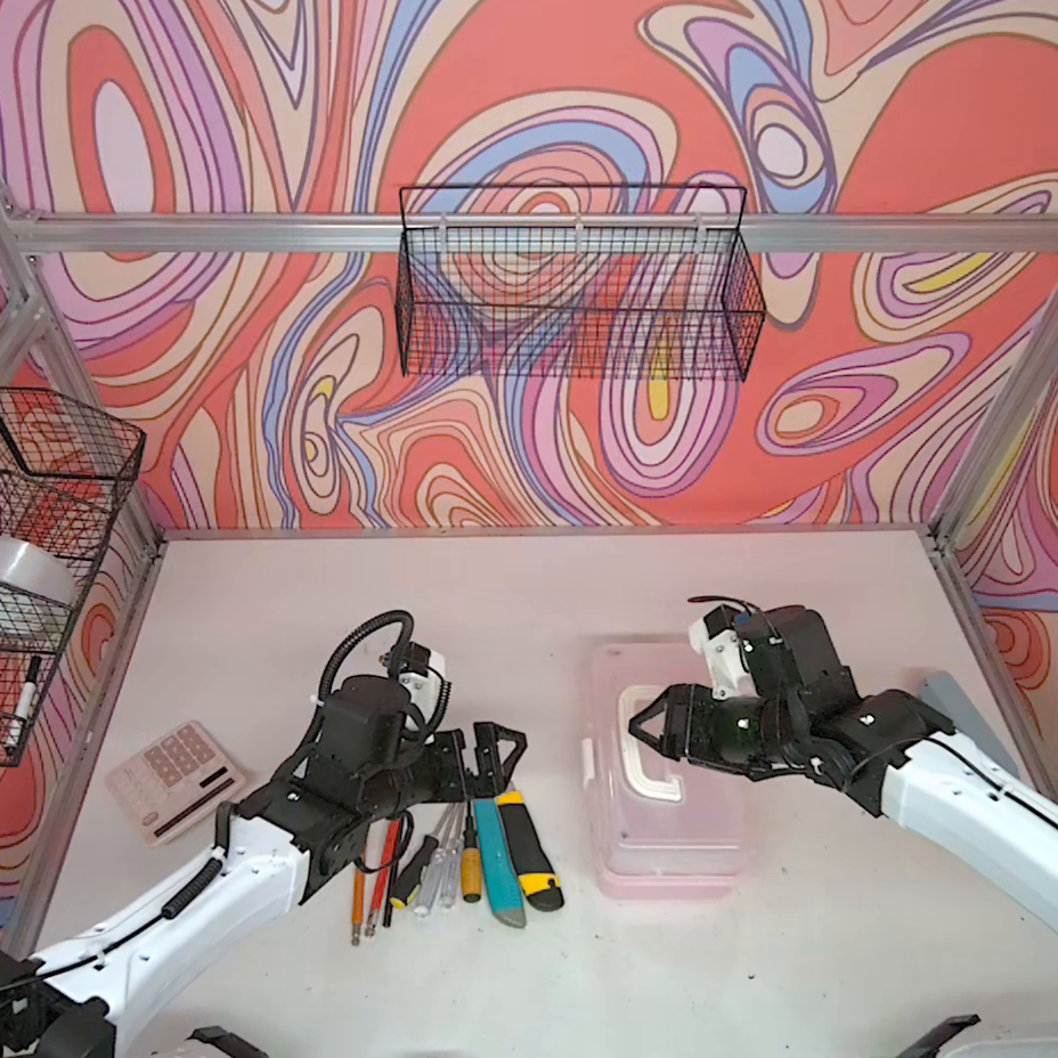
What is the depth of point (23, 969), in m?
0.437
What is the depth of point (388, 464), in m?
1.188
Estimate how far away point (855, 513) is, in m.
1.273
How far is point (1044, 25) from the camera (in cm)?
80.0
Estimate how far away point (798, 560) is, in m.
1.271
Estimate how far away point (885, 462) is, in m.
1.202
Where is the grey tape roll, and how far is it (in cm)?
(8, 562), 75.5 cm
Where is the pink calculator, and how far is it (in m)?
(177, 779), 0.952 m
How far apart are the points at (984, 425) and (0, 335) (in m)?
1.229
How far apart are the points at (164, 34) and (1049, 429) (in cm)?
109.2
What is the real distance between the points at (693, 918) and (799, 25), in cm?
89.3
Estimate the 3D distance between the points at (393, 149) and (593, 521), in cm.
57.7
